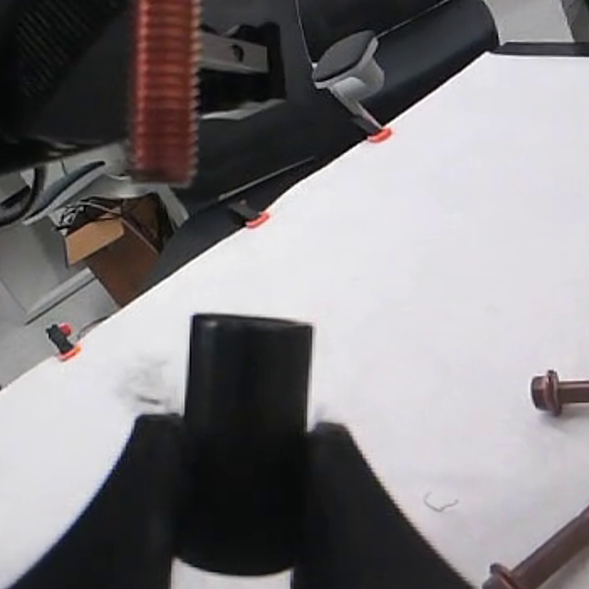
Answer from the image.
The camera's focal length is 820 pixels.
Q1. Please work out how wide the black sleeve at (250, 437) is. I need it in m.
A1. It's about 0.016 meters across.

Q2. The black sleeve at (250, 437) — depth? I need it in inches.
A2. Estimated at 4.3 inches.

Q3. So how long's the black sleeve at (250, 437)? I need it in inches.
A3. It comes to about 1.3 inches.

